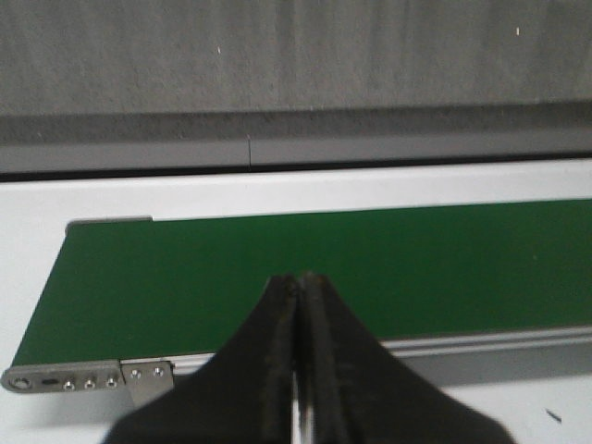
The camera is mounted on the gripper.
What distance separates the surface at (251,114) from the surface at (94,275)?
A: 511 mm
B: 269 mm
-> B
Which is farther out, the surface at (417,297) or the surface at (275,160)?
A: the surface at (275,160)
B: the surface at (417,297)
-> A
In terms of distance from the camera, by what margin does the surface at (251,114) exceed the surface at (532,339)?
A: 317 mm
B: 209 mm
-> B
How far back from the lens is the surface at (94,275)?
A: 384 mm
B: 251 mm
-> A
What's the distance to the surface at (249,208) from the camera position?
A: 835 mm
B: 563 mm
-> B
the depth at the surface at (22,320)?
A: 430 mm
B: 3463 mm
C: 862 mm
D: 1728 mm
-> A
